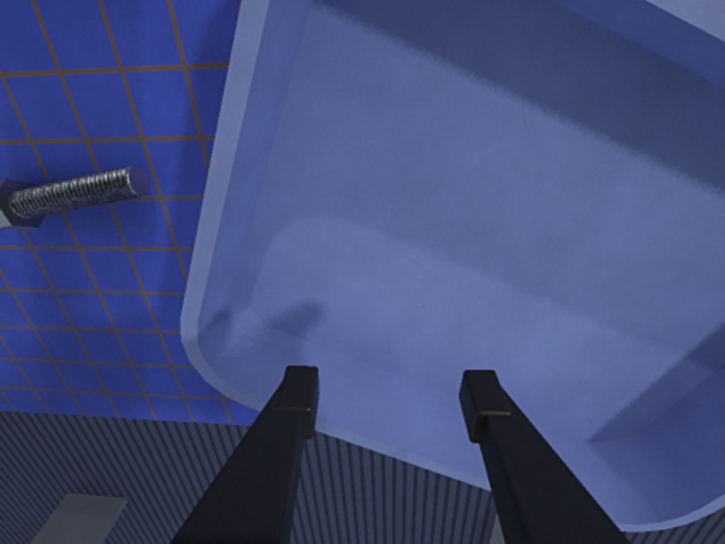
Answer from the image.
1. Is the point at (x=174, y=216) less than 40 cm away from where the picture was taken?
Yes.
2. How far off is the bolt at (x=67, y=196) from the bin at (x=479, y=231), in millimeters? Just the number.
210
